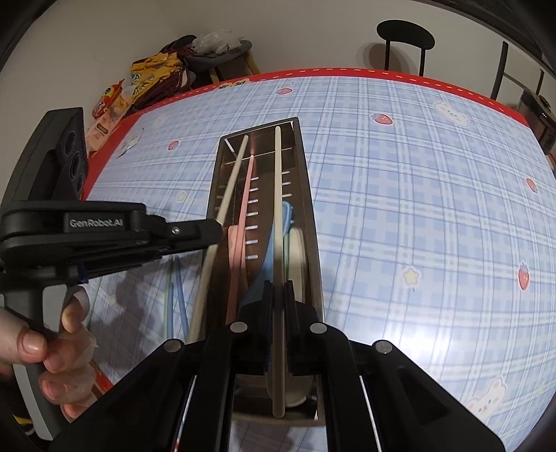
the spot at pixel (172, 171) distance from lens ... 0.307 m.
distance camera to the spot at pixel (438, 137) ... 0.202 m.
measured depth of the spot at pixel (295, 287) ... 0.153 m.
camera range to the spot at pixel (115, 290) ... 0.241 m.
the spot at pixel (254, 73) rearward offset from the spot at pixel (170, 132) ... 0.549 m.
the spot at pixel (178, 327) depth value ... 0.194 m.
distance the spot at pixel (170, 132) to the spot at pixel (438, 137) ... 0.475 m.
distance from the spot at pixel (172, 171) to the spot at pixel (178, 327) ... 0.238 m.
